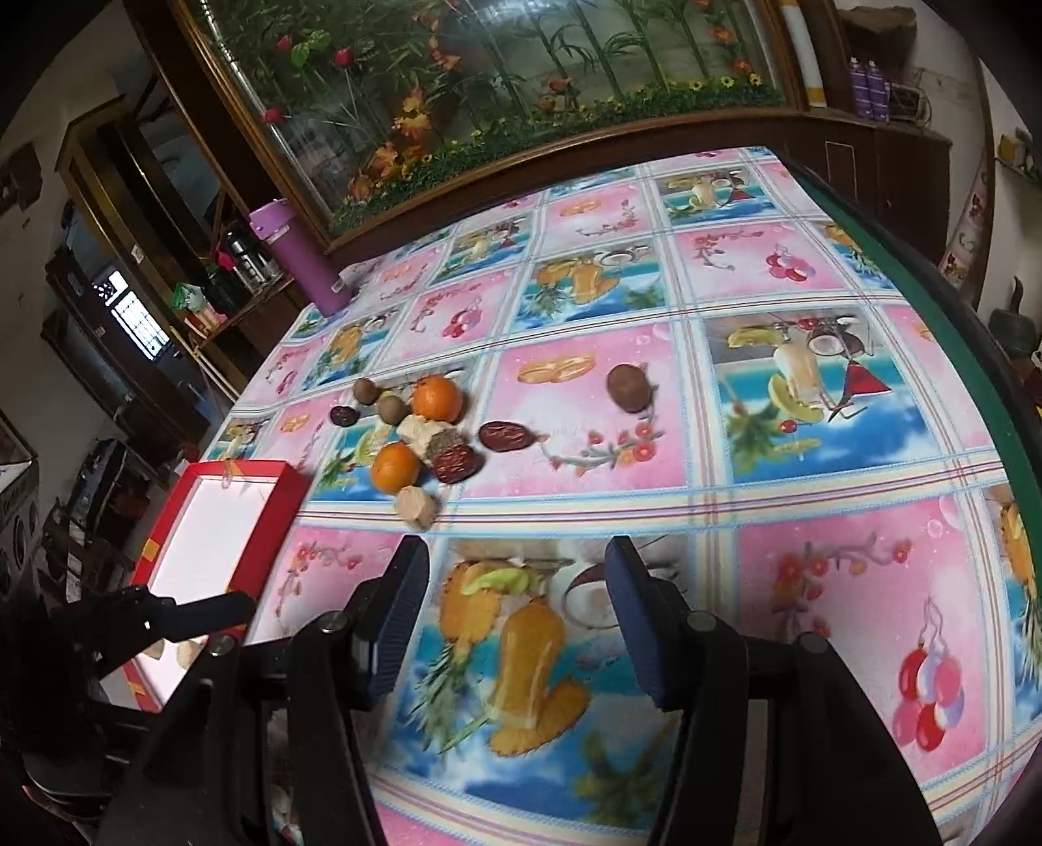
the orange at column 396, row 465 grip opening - 3.2 cm
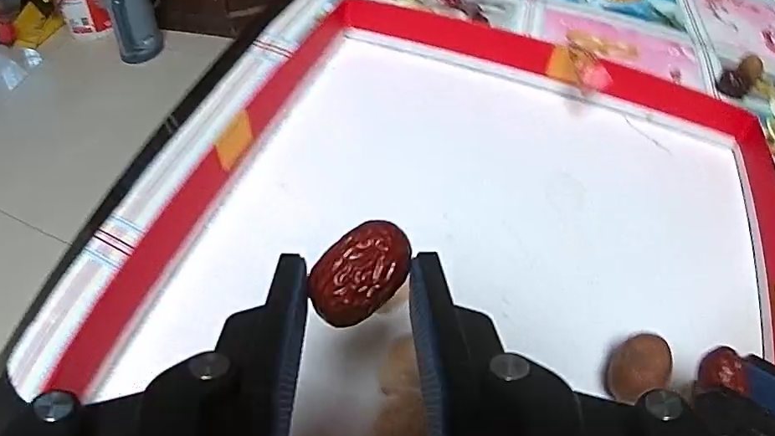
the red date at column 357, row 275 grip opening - 1.8 cm
